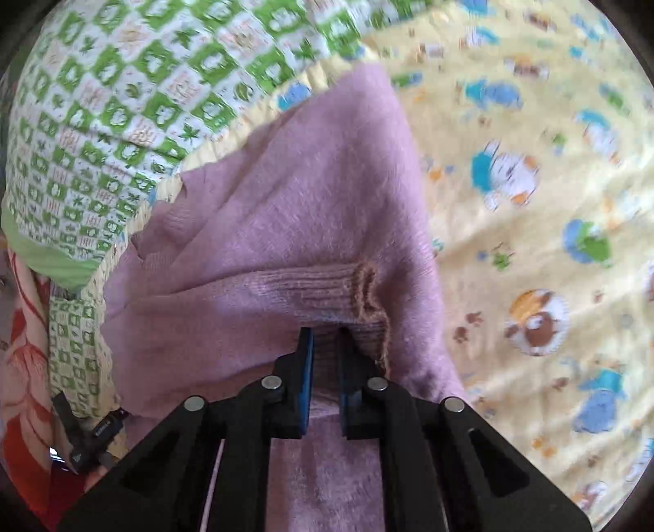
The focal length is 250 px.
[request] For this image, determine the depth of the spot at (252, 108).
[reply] 0.21 m.
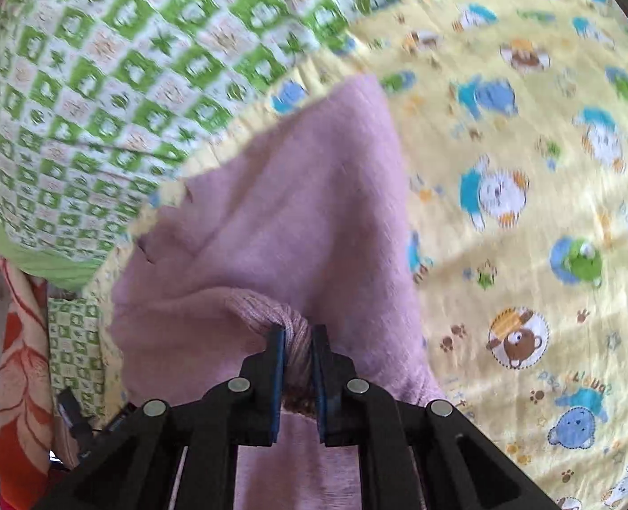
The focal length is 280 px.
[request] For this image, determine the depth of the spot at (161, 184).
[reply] 0.31 m.
